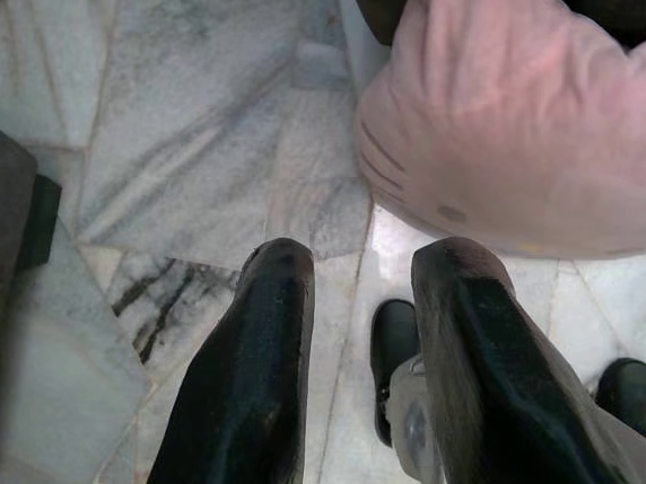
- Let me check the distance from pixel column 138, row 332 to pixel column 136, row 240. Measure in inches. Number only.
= 5.3
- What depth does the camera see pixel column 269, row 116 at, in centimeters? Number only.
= 66.7
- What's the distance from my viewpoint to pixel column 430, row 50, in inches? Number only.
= 13.2
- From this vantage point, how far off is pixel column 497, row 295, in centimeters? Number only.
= 7.1
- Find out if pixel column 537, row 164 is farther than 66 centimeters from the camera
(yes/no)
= no
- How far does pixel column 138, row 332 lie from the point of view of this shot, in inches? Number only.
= 26.7
